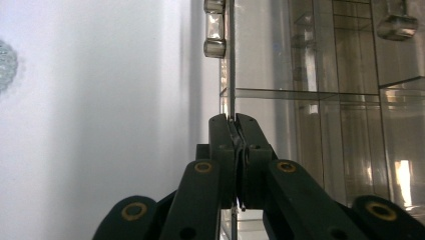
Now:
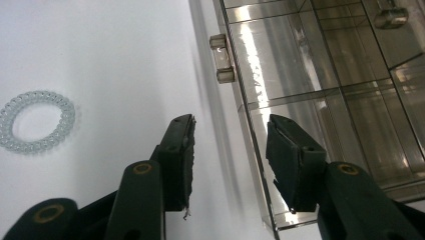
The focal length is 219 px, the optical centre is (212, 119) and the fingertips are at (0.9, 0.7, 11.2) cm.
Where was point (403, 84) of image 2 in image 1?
[390, 104]
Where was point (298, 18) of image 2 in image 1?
[310, 3]
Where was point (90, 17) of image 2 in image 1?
out of view
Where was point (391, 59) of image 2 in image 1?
[384, 76]
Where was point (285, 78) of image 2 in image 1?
[279, 68]
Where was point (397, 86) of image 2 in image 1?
[382, 105]
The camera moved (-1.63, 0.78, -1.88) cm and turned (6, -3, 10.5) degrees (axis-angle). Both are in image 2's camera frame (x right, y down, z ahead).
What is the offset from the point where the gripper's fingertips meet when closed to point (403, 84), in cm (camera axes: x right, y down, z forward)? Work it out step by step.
In image 1: (390, 104)
Lens distortion: small
Without the rotation = (390, 104) rotated by (-6, 3, -10.5) degrees = (404, 92)
Disparity in y = 92 - 84 = 8 px, too small to triangulate
Depth ≈ 11.8 cm
Right of the camera = (x - centre x) * depth / focal length = (403 - 212) * 11.8 / 219 = 10.3 cm
Down from the camera = (y - centre y) * depth / focal length = (84 - 119) * 11.8 / 219 = -1.9 cm
Offset = (right, down, depth) - fingertips = (10.3, -1.9, 11.8) - (0.9, 0.7, 11.2) = (9.4, -2.6, 0.6) cm
Would closing now pinch that exact spot? no
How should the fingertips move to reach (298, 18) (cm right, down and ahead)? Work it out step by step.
In image 1: (310, 3)
Lens distortion: small
Without the rotation = (310, 3) rotated by (-6, 3, -10.5) degrees = (298, 13)
Disparity in y = 13 - 18 = -5 px, too small to triangulate
Depth ≈ 20.2 cm
Right of the camera ≈ 8.0 cm
Down from the camera ≈ -9.5 cm
Offset = (right, down, depth) - fingertips = (8.0, -9.5, 20.2) - (0.9, 0.7, 11.2) = (7.1, -10.2, 9.0) cm
Would closing now pinch that exact spot? no
